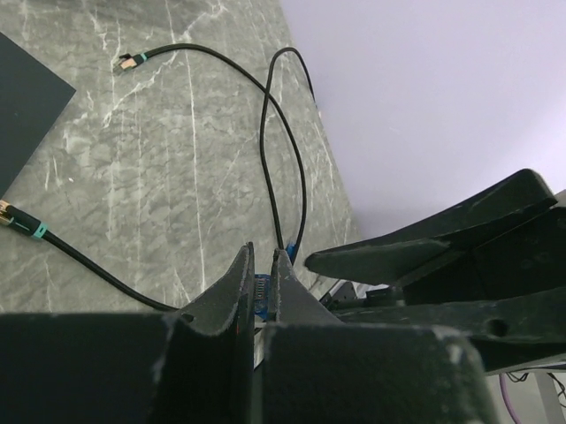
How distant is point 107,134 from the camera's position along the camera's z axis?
1.083ft

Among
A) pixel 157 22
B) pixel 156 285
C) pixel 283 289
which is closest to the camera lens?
pixel 283 289

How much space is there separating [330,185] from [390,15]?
0.364m

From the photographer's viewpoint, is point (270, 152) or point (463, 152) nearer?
point (270, 152)

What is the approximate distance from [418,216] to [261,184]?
40.5 cm

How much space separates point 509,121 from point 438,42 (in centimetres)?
20.2

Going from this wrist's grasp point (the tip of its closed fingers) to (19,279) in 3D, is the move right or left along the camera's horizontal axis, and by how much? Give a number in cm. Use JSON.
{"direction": "left", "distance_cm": 18.0}

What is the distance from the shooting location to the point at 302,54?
804 mm

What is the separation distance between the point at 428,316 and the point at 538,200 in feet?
0.237

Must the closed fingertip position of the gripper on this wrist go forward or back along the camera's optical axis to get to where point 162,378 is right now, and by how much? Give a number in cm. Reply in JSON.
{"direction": "back", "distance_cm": 11.7}

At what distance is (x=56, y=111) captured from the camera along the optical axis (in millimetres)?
270

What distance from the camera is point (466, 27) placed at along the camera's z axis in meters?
0.636

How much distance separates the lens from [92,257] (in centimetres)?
28.9

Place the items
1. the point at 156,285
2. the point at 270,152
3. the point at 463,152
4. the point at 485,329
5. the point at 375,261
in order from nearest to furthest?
the point at 485,329, the point at 375,261, the point at 156,285, the point at 270,152, the point at 463,152

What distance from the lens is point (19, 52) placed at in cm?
25.9

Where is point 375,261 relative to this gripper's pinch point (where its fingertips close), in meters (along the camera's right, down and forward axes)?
(0.055, 0.007, 0.033)

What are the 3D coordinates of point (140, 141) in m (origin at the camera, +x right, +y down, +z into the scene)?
(-0.148, -0.076, 0.360)

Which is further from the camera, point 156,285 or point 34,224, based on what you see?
point 156,285

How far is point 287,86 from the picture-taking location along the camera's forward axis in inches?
27.12

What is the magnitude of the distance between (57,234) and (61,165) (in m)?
0.060

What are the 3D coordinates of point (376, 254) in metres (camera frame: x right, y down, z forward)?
(0.048, 0.021, 0.177)

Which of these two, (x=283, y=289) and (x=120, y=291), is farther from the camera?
(x=120, y=291)

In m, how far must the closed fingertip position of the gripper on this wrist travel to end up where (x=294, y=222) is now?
0.425

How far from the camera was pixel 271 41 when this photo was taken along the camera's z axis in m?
0.685

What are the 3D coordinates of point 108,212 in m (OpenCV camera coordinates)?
(-0.157, -0.002, 0.311)

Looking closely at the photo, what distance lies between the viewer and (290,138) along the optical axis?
0.633 metres

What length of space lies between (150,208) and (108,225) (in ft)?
0.164
